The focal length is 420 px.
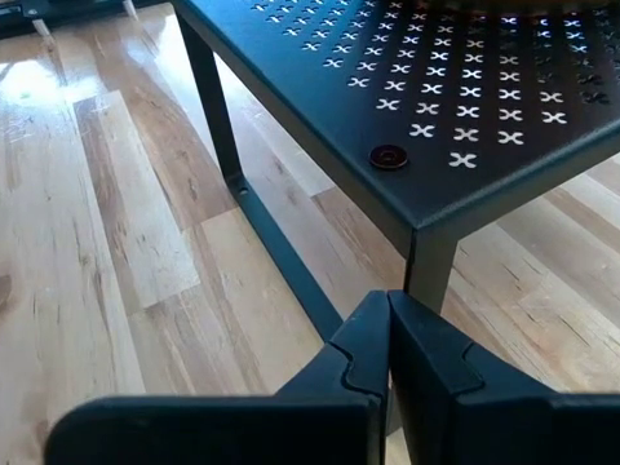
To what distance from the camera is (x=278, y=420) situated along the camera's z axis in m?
0.04

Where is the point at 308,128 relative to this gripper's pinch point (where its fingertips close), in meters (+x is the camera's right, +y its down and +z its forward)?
(-0.021, -0.048, 0.011)

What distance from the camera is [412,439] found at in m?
0.08

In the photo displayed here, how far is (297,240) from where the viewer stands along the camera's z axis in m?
0.27

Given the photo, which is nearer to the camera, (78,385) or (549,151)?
(549,151)

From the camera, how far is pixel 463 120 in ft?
0.36

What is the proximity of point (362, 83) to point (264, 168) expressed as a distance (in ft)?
0.66

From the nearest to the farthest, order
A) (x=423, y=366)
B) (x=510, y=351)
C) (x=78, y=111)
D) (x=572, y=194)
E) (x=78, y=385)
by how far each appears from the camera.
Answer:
(x=423, y=366) < (x=510, y=351) < (x=78, y=385) < (x=572, y=194) < (x=78, y=111)

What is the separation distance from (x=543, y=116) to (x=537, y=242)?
16.0 centimetres

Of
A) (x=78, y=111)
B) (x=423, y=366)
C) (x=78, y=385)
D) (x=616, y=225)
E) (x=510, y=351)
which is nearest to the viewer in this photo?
(x=423, y=366)

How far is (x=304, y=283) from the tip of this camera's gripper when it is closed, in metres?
0.14

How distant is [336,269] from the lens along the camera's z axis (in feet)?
0.81

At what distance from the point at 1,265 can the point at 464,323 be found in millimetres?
282

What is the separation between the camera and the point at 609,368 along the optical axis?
0.604 ft

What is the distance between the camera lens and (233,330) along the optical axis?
0.23m

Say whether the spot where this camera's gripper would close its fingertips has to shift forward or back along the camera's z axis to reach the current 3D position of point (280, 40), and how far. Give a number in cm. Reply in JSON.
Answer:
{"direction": "forward", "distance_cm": 4.8}

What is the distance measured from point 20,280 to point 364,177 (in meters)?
0.26

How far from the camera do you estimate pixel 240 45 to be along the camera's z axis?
0.16 m

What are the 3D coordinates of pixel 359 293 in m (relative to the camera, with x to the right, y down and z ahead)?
(0.028, 0.034, 0.233)

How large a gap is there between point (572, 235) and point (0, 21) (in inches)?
26.31

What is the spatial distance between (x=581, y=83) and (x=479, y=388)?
0.343ft

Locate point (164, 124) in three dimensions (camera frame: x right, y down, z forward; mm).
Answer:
(-125, -94, 380)

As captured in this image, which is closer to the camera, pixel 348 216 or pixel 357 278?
pixel 357 278

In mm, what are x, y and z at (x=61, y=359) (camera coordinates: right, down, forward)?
(-128, 66, 229)

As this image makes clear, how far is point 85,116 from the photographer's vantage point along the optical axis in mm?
403

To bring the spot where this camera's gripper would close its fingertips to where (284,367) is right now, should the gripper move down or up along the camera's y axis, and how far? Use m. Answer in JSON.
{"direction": "down", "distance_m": 0.047}

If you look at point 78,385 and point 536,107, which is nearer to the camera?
point 536,107
